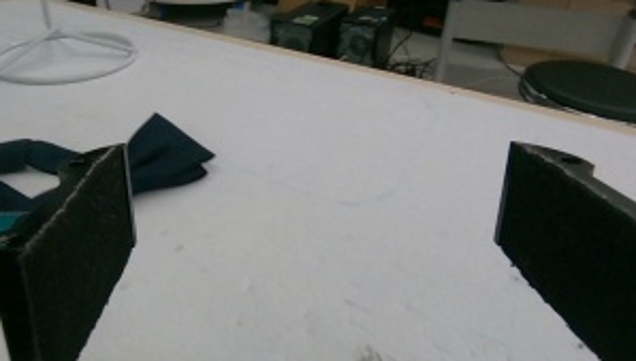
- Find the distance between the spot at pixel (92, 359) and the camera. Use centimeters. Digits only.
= 17.1
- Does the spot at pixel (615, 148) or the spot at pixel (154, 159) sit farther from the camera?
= spot at pixel (615, 148)
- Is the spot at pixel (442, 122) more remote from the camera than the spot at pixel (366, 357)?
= yes
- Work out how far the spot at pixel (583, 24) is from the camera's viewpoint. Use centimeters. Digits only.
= 169.1
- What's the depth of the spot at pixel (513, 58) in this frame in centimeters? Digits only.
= 247.2
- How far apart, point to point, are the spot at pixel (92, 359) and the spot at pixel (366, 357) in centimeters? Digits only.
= 10.4
